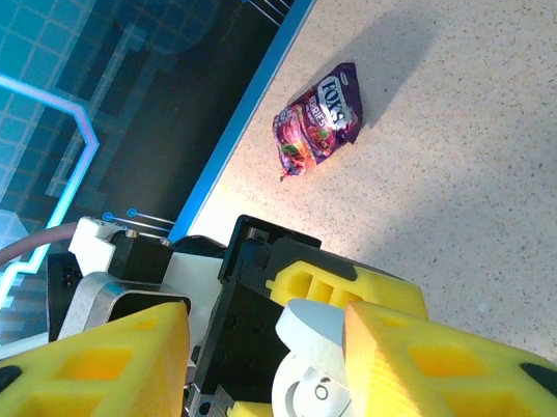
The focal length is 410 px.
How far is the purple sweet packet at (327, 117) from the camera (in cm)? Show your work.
Actual size ~ 14.6 cm
Opposite edges: (279, 156), (359, 92)
Size in the image = sqrt((359 - 279)**2 + (156 - 92)**2) = 102 px
Depth = focal length * actual size / size in the image = 410 * 14.6 / 102 = 58.7 cm
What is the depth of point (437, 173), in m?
0.469
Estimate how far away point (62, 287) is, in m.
0.228
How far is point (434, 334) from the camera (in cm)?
7.2
